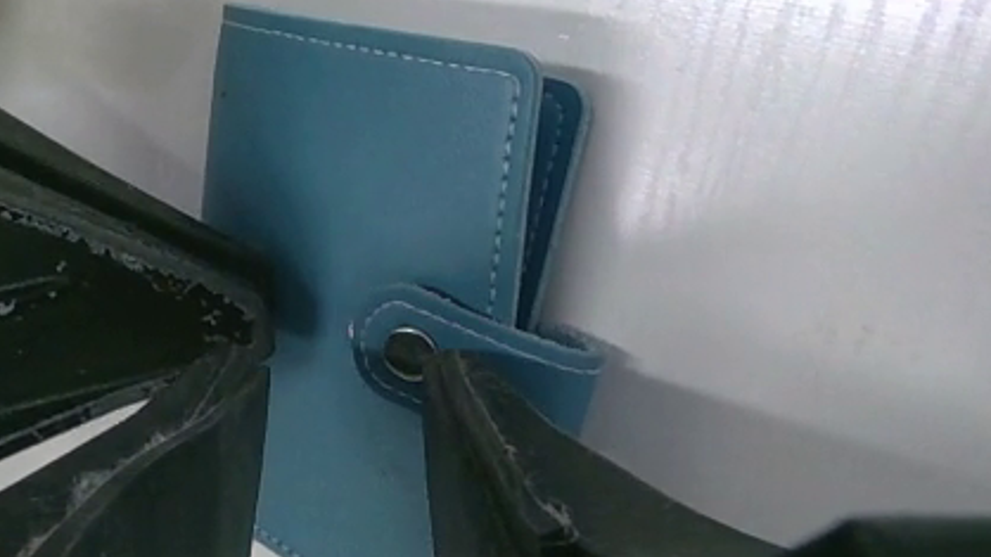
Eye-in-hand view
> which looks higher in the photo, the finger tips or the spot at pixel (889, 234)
The spot at pixel (889, 234)
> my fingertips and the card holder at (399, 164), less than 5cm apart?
Yes
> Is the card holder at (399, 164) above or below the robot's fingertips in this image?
Above
